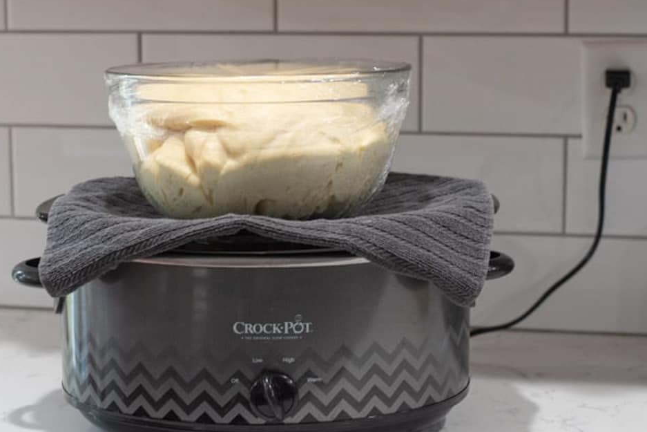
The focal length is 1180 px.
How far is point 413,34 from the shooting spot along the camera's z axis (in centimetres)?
121

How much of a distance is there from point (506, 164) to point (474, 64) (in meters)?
0.11

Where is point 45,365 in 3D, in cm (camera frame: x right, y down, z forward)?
(-27, 14, 112)

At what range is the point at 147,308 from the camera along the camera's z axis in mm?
847

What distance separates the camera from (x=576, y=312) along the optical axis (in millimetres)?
1233

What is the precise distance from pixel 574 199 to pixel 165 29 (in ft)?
1.52

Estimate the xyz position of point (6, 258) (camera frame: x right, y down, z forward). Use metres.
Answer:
(-0.36, 0.05, 1.33)

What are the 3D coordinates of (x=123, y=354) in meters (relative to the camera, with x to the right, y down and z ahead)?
(-0.15, 0.10, 0.86)

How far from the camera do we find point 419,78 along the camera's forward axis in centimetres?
121

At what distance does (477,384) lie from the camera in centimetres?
107

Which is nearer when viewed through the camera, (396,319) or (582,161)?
(396,319)

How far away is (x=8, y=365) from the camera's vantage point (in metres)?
1.12

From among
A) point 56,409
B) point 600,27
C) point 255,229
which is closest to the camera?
point 255,229

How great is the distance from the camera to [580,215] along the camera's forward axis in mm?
1211

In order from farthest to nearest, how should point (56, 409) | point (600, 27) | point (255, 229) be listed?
point (600, 27) → point (56, 409) → point (255, 229)

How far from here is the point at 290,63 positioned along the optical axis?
41.7 inches

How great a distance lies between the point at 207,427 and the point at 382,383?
0.13m

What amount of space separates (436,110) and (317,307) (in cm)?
44

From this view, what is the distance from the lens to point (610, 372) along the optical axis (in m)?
1.11

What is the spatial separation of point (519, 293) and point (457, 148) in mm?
166

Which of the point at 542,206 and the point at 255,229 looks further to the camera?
the point at 542,206

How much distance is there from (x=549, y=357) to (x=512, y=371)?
66 mm
